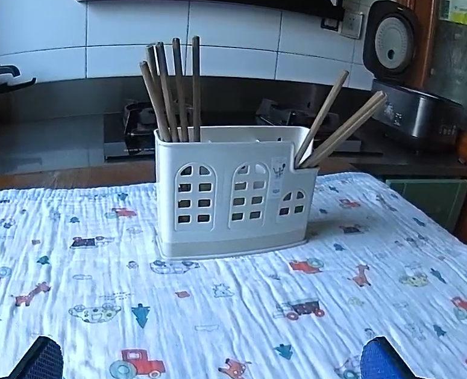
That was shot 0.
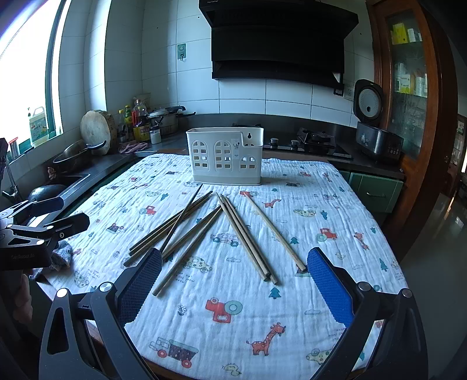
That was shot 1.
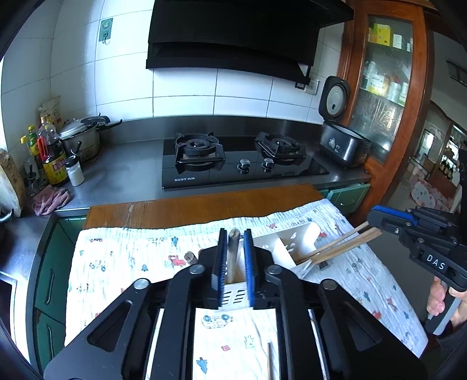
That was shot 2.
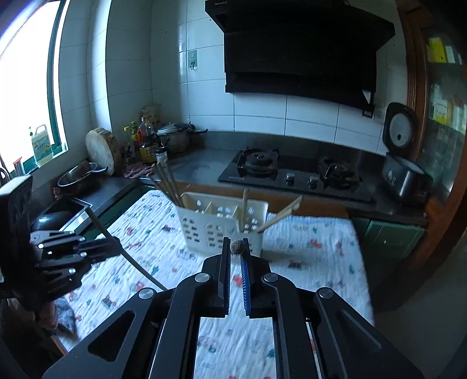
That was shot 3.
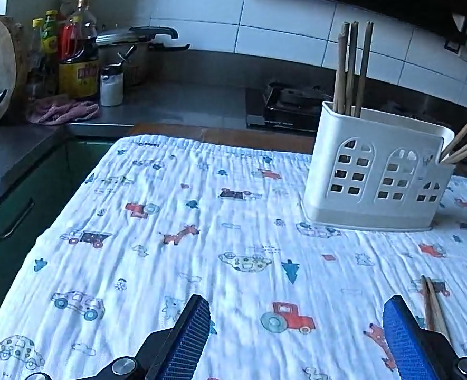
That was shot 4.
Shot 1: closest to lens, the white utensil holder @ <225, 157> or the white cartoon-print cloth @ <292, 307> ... The white cartoon-print cloth.
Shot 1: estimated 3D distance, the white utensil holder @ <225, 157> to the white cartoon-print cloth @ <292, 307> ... 36.1 centimeters.
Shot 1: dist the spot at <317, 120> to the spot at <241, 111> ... 55.1 centimeters.
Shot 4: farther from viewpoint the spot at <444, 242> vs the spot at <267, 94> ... The spot at <267, 94>.
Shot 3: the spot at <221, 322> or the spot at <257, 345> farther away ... The spot at <221, 322>.
